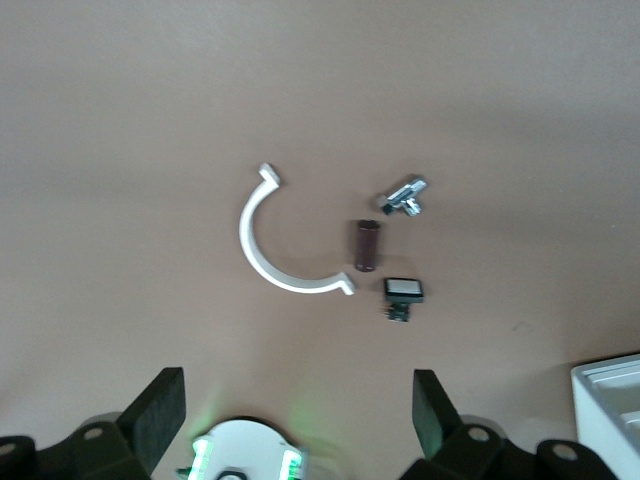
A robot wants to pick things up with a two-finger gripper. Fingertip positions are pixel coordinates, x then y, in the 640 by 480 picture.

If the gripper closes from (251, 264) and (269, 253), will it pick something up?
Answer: Yes

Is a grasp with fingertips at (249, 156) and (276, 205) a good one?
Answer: Yes

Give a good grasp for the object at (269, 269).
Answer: [[243, 260], [268, 244]]

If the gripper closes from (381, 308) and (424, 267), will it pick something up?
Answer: No

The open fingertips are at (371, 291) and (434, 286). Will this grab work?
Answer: Yes

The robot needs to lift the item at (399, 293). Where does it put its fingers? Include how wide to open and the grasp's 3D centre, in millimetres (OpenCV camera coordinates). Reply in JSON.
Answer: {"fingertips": [[379, 275], [426, 295]], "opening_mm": 72, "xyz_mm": [107, 55, 520]}

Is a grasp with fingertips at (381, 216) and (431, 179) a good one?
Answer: Yes

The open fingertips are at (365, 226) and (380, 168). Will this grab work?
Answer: No

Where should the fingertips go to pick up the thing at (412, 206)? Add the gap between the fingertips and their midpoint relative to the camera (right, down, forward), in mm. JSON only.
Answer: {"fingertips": [[391, 180], [419, 216]], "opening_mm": 58, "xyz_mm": [100, -55, 471]}

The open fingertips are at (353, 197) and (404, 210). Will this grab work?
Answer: No

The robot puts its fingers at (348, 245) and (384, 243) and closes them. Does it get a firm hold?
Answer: Yes

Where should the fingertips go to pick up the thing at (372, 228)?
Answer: [[348, 242], [384, 244]]

